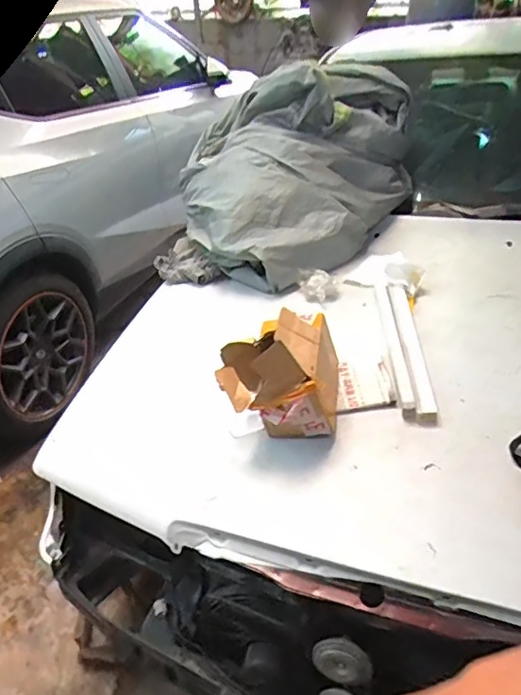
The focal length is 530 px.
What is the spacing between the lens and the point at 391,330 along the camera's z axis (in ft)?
3.761

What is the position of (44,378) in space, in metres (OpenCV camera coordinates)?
(-0.941, 0.134, 2.324)

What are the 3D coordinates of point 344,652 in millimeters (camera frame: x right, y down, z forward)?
(129, 469, 820)

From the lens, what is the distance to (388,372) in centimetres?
105.8

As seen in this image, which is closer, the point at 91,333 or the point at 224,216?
the point at 224,216

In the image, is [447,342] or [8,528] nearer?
[447,342]

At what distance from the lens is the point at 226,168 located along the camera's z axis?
148.0 centimetres

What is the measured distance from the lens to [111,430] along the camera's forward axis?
3.725 ft

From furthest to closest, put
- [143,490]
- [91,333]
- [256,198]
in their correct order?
1. [91,333]
2. [256,198]
3. [143,490]

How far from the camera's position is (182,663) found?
3.449 ft

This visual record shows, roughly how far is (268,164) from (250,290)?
1.161 ft

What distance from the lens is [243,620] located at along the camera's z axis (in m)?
0.918

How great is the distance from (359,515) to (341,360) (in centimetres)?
37.4

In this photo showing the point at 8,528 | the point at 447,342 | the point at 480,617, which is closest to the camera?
the point at 480,617

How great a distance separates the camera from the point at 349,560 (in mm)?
795

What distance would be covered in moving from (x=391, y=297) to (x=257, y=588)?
2.318 ft

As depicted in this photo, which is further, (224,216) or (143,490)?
(224,216)

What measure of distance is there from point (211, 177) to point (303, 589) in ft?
3.686

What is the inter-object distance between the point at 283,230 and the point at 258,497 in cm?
74.9

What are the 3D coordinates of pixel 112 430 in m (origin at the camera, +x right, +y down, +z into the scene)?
(-0.314, 0.175, 1.131)

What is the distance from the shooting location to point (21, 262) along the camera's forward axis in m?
2.065

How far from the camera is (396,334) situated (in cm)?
113.6

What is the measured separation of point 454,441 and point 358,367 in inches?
9.64
